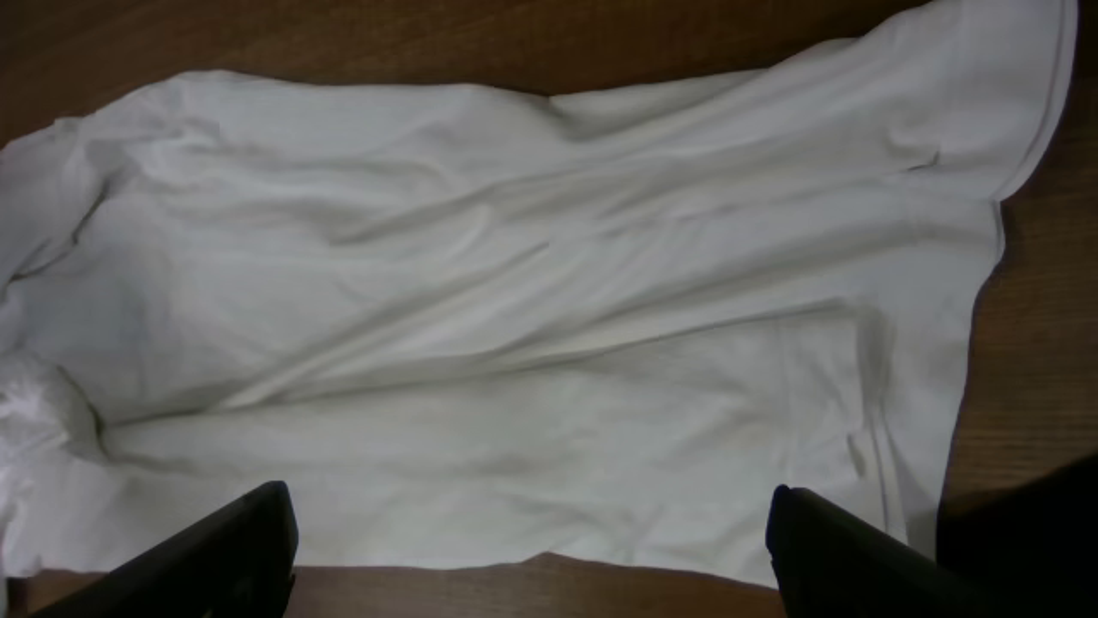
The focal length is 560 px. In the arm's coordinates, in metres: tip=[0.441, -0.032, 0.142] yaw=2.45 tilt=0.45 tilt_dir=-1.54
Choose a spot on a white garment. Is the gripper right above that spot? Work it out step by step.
White garment: at (536, 318)
Going straight down, the gripper lands at: (653, 357)
Error right in the picture ≈ -0.054 m
Error up in the picture ≈ 0.015 m
Picture right, in the arm's axes = (cos(yaw), sin(yaw)) = (cos(2.45), sin(2.45)) = (-0.770, 0.638)
Picture up, in the arm's axes = (-sin(yaw), cos(yaw)) = (-0.638, -0.770)
Move = error right * picture right + error up * picture up = -0.054 * (-0.770, 0.638) + 0.015 * (-0.638, -0.770) = (0.032, -0.046) m
Goal = tip + move = (0.441, -0.032) + (0.032, -0.046) = (0.473, -0.078) m
Distance to move = sqrt(0.032^2 + (-0.046)^2) = 0.056 m
Lined up (within 0.02 m)? 0.056 >= 0.02, so no
